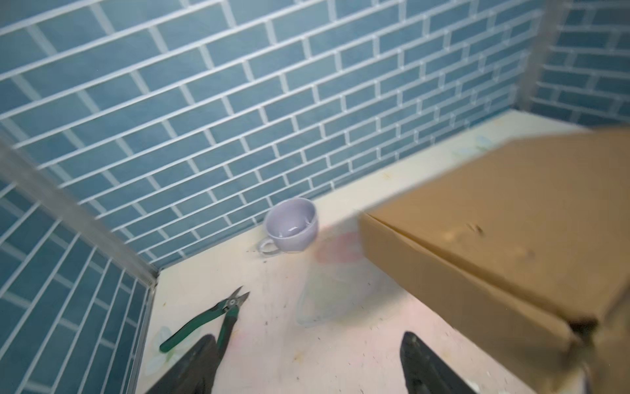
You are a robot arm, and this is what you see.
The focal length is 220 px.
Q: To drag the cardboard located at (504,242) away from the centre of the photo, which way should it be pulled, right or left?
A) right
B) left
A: A) right
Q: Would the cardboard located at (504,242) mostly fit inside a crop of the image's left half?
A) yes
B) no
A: B) no
